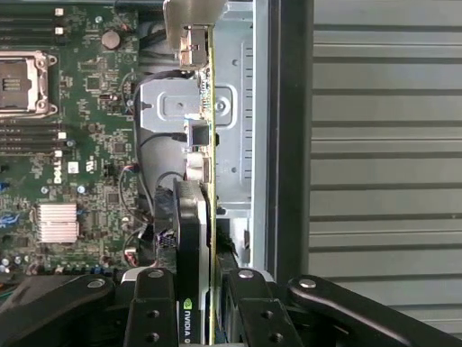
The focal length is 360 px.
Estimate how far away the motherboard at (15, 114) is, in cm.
41.1
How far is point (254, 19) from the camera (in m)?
0.260
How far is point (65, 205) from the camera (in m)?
0.407
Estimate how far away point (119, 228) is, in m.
0.414
